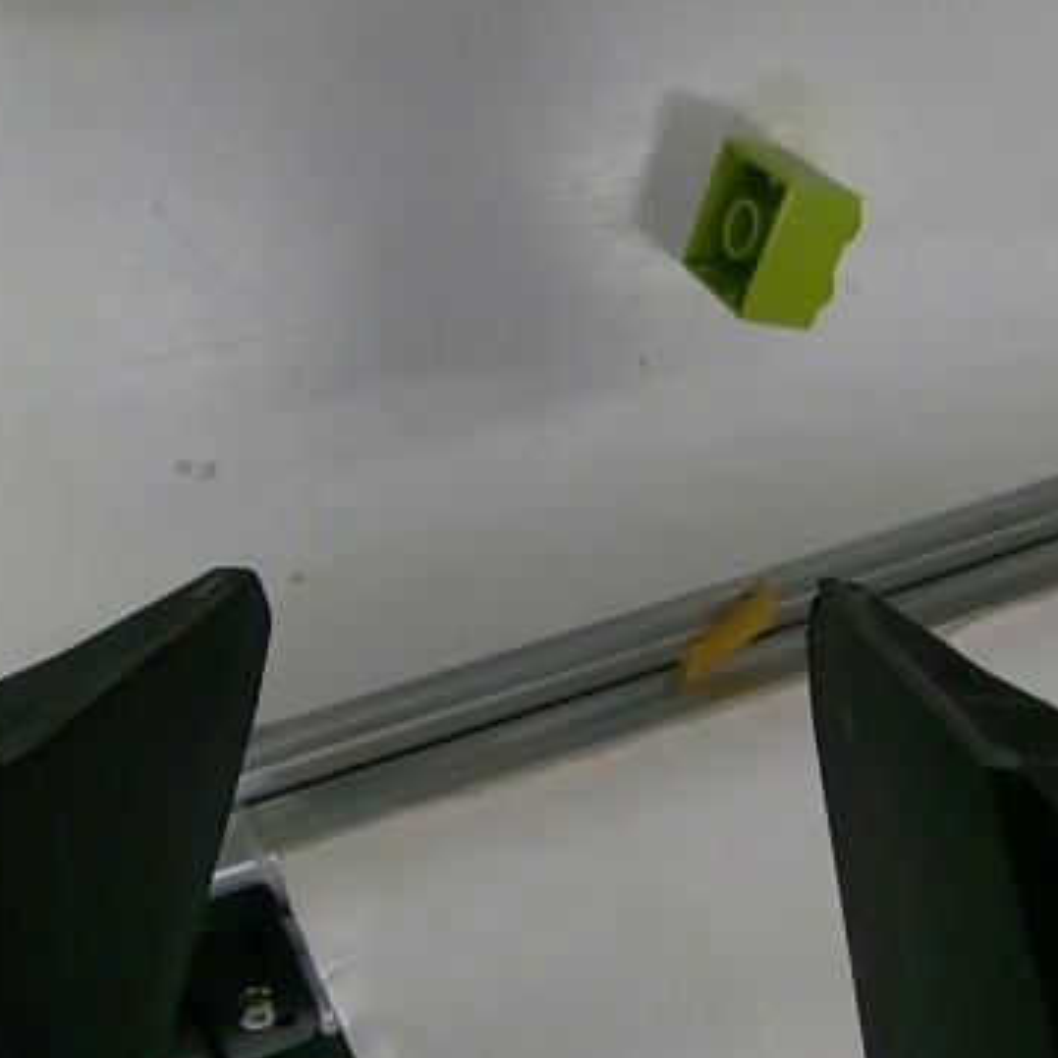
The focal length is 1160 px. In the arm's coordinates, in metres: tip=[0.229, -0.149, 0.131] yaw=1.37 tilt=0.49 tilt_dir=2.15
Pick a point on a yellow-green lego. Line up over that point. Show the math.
Yellow-green lego: pixel (776, 225)
Going straight down, the gripper lands at: (344, 269)
Gap right in the picture ≈ 0.086 m
Gap up in the picture ≈ 0.009 m
Picture right, in the arm's axes = (cos(yaw), sin(yaw)) = (cos(1.37), sin(1.37)) = (0.199, 0.980)
Picture up, in the arm's axes = (-sin(yaw), cos(yaw)) = (-0.980, 0.199)
Move = gap right * picture right + gap up * picture up = 0.086 * (0.199, 0.980) + 0.009 * (-0.980, 0.199) = (0.008, 0.086) m
Goal = tip + move = (0.229, -0.149) + (0.008, 0.086) = (0.237, -0.063) m
Distance to move = sqrt(0.008^2 + 0.086^2) = 0.086 m
Lined up before moving (within 0.02 m)? 0.086 >= 0.02, so no
